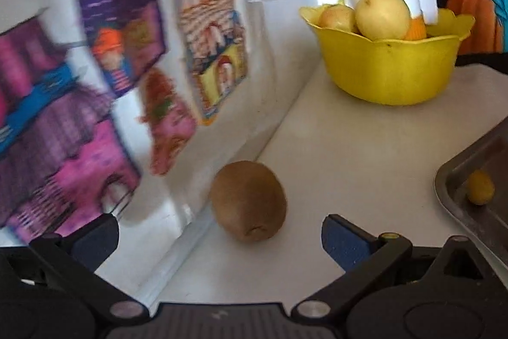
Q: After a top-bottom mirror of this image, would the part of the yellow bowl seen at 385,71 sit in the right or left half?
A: right
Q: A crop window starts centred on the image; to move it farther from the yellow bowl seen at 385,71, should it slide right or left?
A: left
